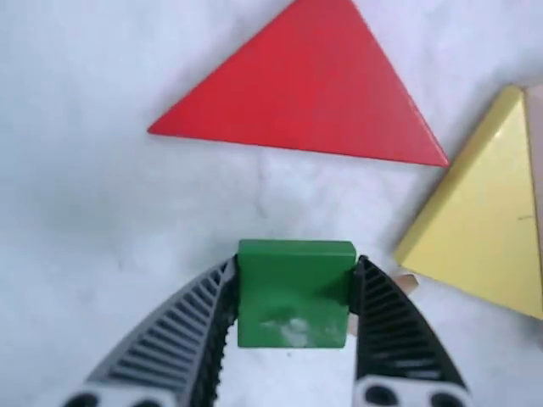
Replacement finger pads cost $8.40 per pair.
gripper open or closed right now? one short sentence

The gripper is closed on a green block.

Kindly provide the distance between point (139, 31) and the yellow wooden triangle near (480, 221).

Somewhere around 122 millimetres.

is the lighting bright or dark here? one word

Bright

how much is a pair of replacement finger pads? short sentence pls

A pair costs $8.40.

Are the camera and the yellow wooden triangle near (480, 221) less than 70 millimetres apart? Return a boolean.

false

What's the distance to point (467, 292) from the camera position?

It's roughly 142 millimetres from the lens.

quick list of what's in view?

Green block, red triangle, yellow triangle, gripper fingers

I'd like the distance from the camera to point (519, 133).

It's 116 millimetres away.

